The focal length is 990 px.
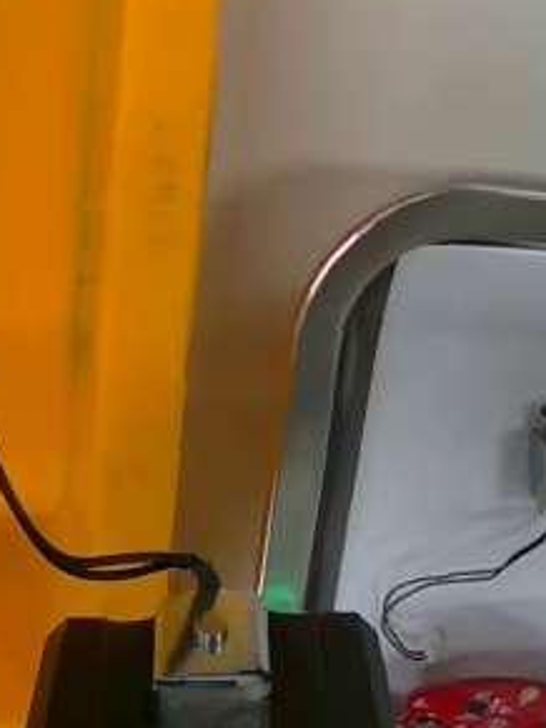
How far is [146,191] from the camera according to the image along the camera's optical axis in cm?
16.5

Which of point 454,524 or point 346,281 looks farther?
point 454,524

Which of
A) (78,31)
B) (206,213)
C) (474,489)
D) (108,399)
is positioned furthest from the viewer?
(474,489)

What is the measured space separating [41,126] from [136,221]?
0.07 meters

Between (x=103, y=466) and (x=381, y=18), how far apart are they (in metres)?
0.12

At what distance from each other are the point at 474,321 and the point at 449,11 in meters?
0.08

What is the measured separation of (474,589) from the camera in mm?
298

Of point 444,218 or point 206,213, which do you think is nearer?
point 444,218

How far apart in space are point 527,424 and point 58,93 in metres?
0.15

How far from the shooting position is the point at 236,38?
0.728 ft

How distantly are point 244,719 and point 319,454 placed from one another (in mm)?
139

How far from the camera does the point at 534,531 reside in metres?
0.29

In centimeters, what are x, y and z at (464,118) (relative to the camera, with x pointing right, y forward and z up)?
(4.7, 23.8, 6.0)

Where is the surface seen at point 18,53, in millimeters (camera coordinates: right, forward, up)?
(-58, 214, 70)

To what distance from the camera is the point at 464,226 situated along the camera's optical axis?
219 millimetres

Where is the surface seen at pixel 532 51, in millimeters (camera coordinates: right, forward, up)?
(63, 233, 76)

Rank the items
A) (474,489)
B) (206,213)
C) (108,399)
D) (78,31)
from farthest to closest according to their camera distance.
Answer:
(474,489)
(206,213)
(78,31)
(108,399)

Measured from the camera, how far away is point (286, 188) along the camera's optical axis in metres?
0.24

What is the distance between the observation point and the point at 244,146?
9.19 inches

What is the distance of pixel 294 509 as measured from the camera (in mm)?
244

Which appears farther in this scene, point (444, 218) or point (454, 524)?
point (454, 524)

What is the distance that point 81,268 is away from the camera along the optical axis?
0.24m
